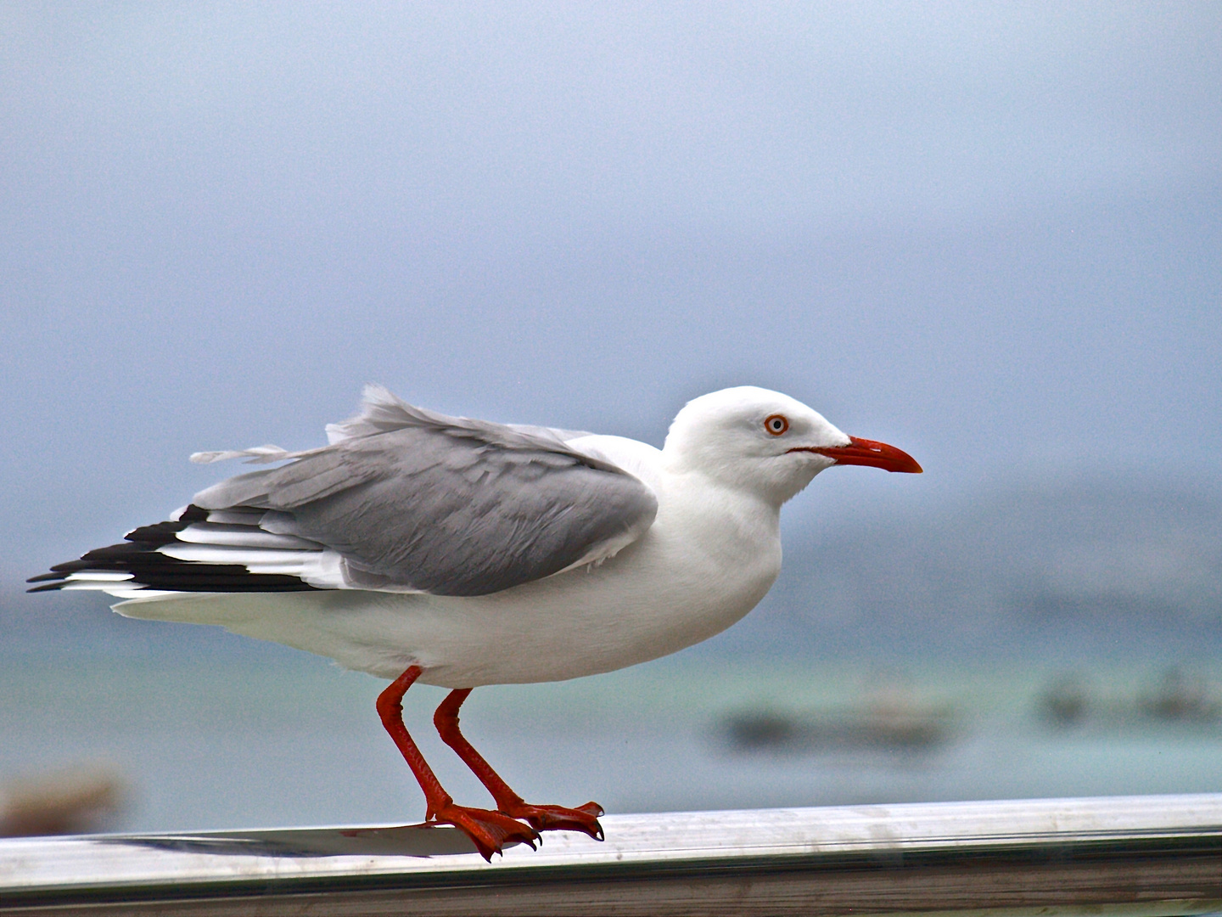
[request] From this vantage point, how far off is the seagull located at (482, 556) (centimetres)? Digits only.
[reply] 70.6
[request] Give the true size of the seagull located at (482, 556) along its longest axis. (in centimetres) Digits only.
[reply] 36.0
